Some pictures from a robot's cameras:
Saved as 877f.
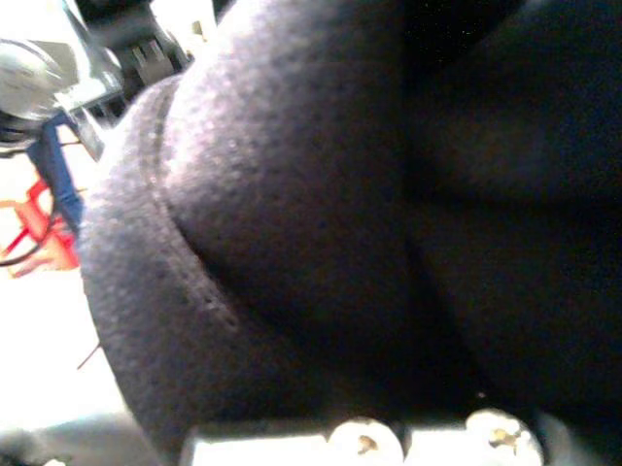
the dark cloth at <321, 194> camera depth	6.8 centimetres.
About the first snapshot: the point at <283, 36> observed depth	6.7 centimetres.
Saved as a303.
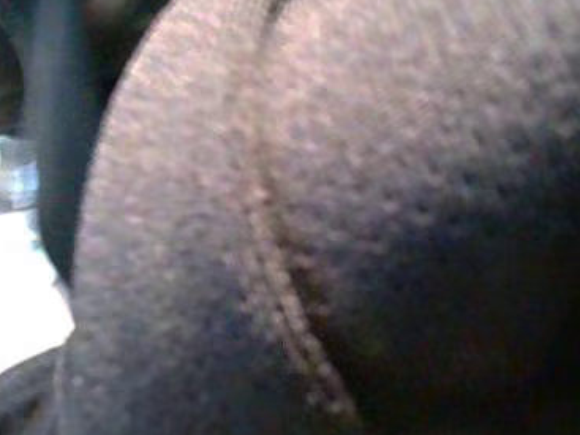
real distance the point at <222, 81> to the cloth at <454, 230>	3.1 centimetres.
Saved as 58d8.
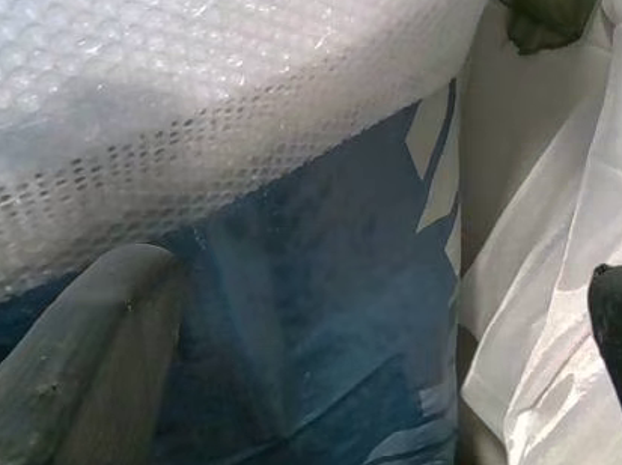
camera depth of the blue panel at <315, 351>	42.4 centimetres.
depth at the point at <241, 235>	33.8 centimetres.
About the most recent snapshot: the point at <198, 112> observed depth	26.0 centimetres.
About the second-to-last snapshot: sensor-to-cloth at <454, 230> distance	6.3 centimetres.
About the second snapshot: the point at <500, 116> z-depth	6.3 centimetres.
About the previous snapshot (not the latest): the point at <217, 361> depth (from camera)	6.8 centimetres.
